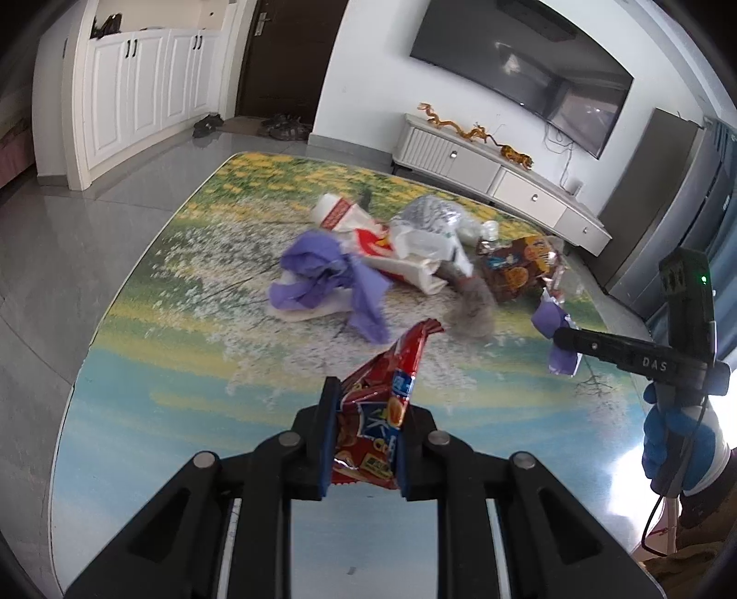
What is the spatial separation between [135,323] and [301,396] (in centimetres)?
12.9

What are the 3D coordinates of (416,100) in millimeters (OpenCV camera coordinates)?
(334, -1350, 1431)

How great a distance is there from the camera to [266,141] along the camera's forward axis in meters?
1.656

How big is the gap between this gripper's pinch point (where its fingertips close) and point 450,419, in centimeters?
7.8

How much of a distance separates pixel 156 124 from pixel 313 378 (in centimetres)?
226.5

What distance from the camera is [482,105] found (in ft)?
4.468

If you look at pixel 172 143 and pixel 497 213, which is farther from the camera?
pixel 172 143

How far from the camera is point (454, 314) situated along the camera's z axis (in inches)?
9.44

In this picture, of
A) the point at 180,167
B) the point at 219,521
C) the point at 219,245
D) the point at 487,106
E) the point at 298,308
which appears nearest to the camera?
the point at 219,521

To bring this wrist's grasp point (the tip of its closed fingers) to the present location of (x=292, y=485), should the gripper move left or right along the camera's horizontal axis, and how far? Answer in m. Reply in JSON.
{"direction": "left", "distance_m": 0.018}

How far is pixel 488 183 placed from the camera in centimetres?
152.8

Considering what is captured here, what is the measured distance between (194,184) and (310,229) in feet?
4.147

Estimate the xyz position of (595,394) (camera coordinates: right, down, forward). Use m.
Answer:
(0.250, 0.091, 0.220)

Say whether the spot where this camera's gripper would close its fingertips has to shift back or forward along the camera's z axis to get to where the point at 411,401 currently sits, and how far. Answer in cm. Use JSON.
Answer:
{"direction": "forward", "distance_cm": 4.3}

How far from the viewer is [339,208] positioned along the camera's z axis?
0.786 ft

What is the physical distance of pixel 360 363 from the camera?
18.2cm

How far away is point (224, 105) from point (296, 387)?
2.793 m

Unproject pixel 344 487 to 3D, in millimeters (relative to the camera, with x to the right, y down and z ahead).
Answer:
(-10, 93, 127)

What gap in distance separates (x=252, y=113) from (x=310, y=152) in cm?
115.4

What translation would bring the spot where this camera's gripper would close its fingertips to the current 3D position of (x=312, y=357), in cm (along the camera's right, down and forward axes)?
(-3.3, -0.5, 4.5)

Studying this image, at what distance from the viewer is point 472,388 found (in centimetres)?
19.1

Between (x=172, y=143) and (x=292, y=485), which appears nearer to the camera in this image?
(x=292, y=485)

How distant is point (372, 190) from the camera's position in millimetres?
365

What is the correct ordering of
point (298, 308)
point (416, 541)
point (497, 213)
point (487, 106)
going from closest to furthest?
point (416, 541), point (298, 308), point (497, 213), point (487, 106)

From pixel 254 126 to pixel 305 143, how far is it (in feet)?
2.011

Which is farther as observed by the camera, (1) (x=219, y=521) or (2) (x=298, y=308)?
(2) (x=298, y=308)

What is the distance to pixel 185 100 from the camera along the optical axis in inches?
55.35
